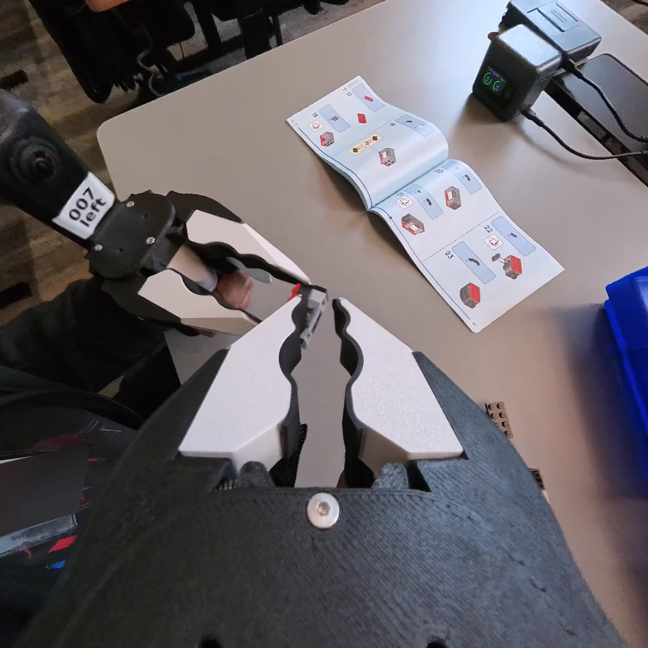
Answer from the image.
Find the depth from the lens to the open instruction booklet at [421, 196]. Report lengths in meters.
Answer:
Estimated at 0.320 meters.
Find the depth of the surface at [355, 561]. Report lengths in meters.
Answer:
Estimated at 0.045 meters.
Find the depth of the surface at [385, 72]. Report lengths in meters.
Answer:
Estimated at 0.398 meters.
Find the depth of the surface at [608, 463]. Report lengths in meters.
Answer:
Estimated at 0.248 meters.
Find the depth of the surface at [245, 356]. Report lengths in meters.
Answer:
Estimated at 0.092 meters.
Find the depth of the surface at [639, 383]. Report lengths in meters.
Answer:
Estimated at 0.239 meters.
